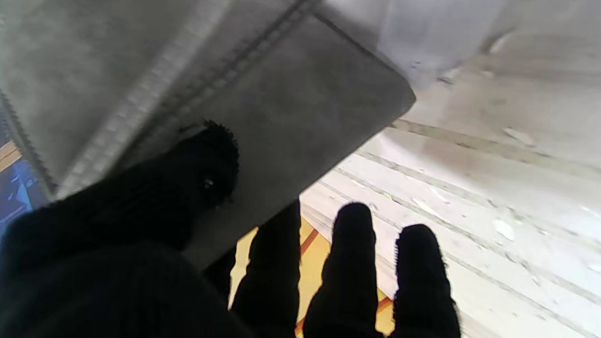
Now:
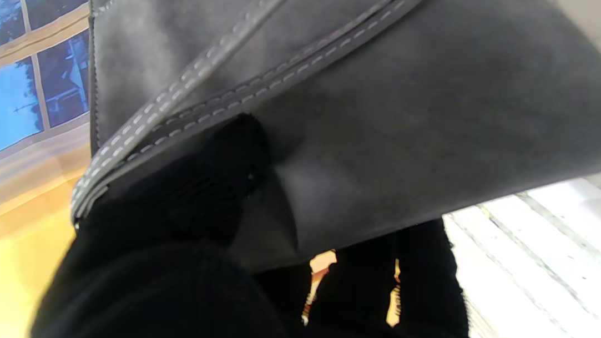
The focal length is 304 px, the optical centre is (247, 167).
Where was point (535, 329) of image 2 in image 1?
[477, 293]
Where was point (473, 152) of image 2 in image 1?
[275, 119]
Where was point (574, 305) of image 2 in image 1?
[478, 250]
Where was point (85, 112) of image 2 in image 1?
hidden
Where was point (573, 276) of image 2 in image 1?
[460, 221]
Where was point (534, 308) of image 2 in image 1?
[464, 270]
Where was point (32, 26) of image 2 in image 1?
out of view
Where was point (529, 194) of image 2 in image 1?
[398, 165]
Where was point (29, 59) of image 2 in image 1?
out of view
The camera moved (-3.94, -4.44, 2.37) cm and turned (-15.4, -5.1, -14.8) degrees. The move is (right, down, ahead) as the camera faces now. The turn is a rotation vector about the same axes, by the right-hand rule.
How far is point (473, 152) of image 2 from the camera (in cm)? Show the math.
Match in image 1: (275, 119)
Lens distortion: small
Corrected for the turn = (275, 119) rotated by (15.4, 5.1, 14.8) degrees = (330, 43)
Parallax in x = 330 - 473 = -143 px
Pixels from centre = 330 - 247 = 83 px
Depth = (focal length × move right - pixels from centre × move ahead) / parallax = (304 × (-3.94) - 83 × 2.37) / (-143) = (-1197.76 - 196.71) / (-143) = -1394.47 / (-143) = 9.8 cm
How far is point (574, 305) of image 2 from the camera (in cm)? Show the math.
Match in image 1: (478, 250)
Lens distortion: too large to triangulate
Depth ≈ 19.0 cm
